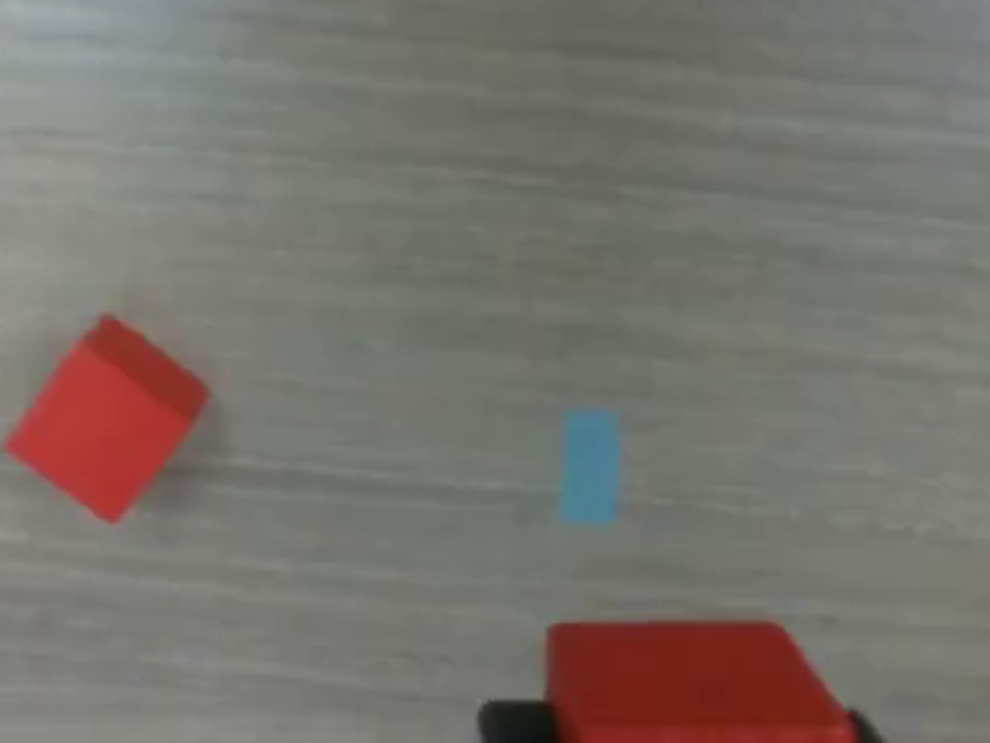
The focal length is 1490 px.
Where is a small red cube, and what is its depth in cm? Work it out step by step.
Position in the image: (121, 404)
Edge pixels: (62, 486), (157, 350)
Span in the image = √((157 - 62)² + (486 - 350)²) = 166 px
Physical span ≈ 3.2 cm
Depth = focal length · physical span / span in the image = 1490 · 3.2 / 166 = 28.7 cm
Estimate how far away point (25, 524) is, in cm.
30.5
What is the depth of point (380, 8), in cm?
28.2
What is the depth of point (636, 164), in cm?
28.6
